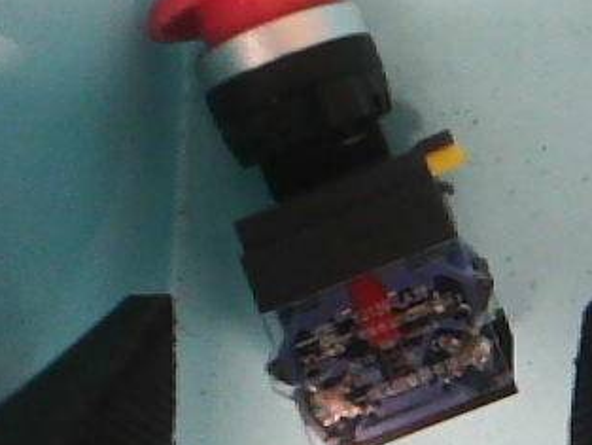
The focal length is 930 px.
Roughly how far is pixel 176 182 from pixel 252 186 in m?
0.01

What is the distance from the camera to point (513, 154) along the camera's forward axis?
177 millimetres

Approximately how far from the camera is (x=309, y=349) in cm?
14.5

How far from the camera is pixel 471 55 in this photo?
177 mm

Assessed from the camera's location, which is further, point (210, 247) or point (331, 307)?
point (210, 247)

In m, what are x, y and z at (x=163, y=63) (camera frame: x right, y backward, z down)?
(-0.023, -0.166, -0.028)

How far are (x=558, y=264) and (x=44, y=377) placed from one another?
0.364 feet

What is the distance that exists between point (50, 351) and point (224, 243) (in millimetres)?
53

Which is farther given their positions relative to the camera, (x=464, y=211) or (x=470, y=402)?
(x=464, y=211)

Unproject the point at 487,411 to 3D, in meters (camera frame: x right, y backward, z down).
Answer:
(0.036, -0.179, 0.036)

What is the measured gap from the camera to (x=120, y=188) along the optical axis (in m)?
0.15

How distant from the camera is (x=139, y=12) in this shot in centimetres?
15.5

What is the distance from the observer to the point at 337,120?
0.484 feet

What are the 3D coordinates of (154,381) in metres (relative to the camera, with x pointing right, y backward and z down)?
(-0.016, -0.108, 0.018)

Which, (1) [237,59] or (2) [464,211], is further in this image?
(2) [464,211]

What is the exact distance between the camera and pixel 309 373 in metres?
0.15

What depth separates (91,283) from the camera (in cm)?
14.3

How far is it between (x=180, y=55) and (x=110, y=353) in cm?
8.6

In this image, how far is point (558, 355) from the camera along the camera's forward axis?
178mm
